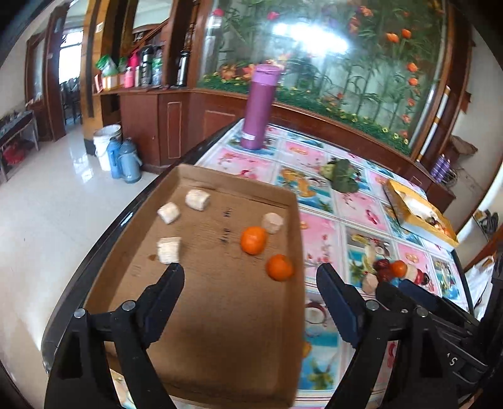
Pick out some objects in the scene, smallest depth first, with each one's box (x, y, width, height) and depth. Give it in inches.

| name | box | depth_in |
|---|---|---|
| cardboard box tray | [85, 165, 219, 244] | 6.6 |
| white food chunk | [157, 237, 24, 27] | 7.7 |
| white food chunk | [362, 273, 17, 21] | 8.9 |
| white food chunk | [157, 202, 23, 22] | 9.6 |
| dark red fruit | [373, 259, 17, 13] | 10.1 |
| white food chunk | [262, 212, 22, 22] | 10.6 |
| white food chunk | [185, 189, 25, 22] | 10.6 |
| purple thermos bottle | [240, 64, 43, 86] | 14.2 |
| pink bottle | [124, 67, 11, 21] | 41.5 |
| blue thermos jug | [106, 137, 16, 42] | 47.6 |
| white bucket | [93, 125, 28, 46] | 47.8 |
| blue thermos jug | [118, 139, 24, 44] | 50.3 |

